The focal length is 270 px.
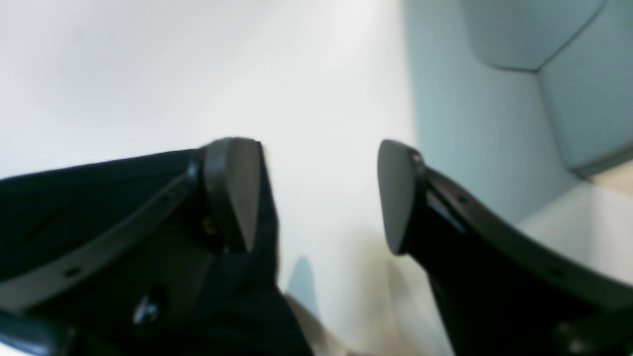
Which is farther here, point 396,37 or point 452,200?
point 396,37

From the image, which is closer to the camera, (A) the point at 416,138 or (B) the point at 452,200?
(B) the point at 452,200

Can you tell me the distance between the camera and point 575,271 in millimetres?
52

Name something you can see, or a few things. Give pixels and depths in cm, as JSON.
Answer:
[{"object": "panel", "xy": [494, 74], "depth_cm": 25.1}]

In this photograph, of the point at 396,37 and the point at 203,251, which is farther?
the point at 396,37

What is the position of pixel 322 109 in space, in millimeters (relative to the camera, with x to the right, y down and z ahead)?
(4, -56, 217)

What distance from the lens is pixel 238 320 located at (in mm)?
159

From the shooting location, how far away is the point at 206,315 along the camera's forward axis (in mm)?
159

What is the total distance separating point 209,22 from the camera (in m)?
0.235

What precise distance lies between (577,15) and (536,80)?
55mm

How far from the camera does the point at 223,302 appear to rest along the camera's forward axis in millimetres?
162

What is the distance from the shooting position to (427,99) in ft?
0.761

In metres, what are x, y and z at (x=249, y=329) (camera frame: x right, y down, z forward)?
(-0.040, 0.088, 0.158)

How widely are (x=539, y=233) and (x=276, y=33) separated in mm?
266

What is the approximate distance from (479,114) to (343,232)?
0.525ft

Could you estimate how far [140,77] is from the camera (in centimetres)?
20.8

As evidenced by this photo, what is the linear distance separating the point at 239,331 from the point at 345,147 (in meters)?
0.140

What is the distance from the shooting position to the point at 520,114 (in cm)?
23.8
